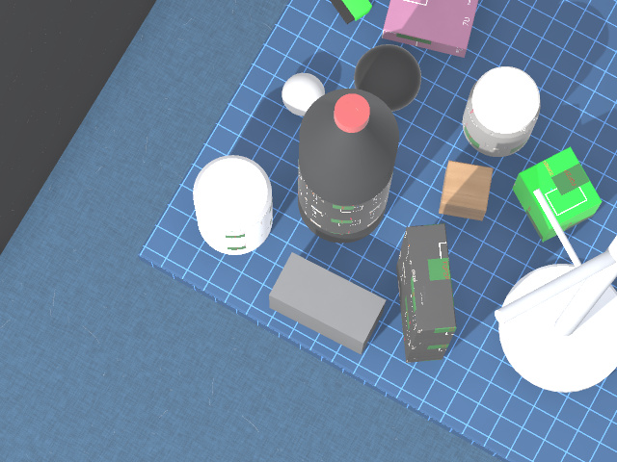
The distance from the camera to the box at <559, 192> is 6.4 ft.
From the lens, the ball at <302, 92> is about 6.5 ft away.
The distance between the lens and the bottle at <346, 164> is 5.7 ft.
